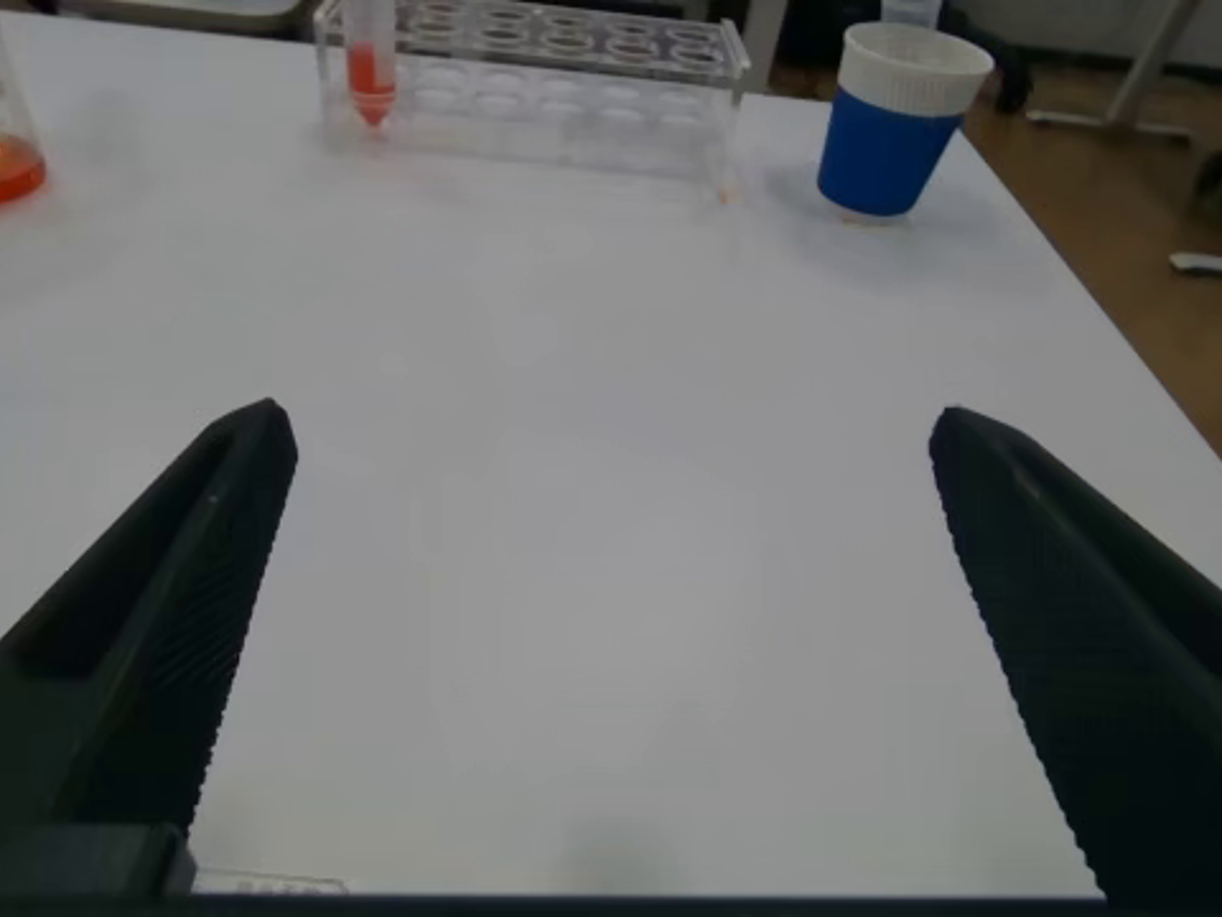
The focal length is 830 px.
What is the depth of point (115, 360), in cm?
34.0
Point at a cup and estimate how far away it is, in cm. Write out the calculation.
Location: (917, 72)
Edges: (833, 112), (950, 135)
Apparent span = sqrt((950 - 833)**2 + (135 - 112)**2) = 119 px
Physical span ~ 6.3 cm
Depth = focal length * physical span / apparent span = 830 * 6.3 / 119 = 43.9 cm
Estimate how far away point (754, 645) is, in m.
0.27
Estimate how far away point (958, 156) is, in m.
0.57
